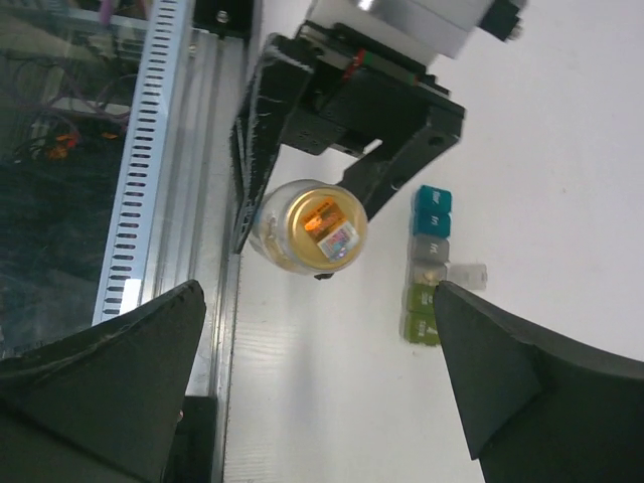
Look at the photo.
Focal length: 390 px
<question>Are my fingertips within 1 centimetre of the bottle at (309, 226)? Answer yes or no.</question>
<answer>no</answer>
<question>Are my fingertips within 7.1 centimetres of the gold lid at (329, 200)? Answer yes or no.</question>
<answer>yes</answer>
